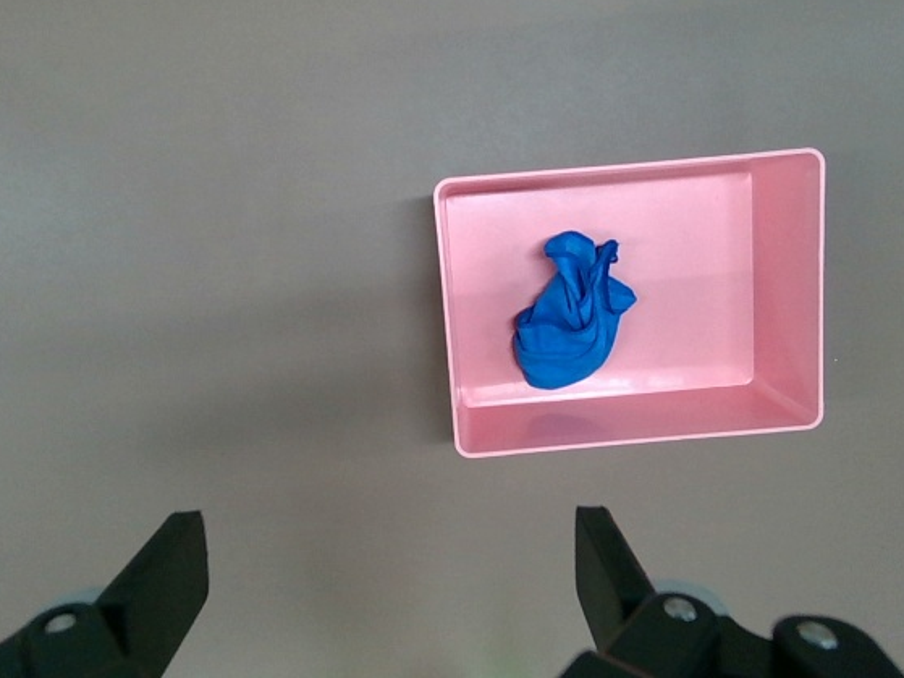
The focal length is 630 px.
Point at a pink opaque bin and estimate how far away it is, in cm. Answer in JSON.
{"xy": [717, 355], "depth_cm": 63.1}
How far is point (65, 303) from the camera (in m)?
0.626
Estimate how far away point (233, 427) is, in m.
0.646
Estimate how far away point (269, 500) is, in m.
0.658
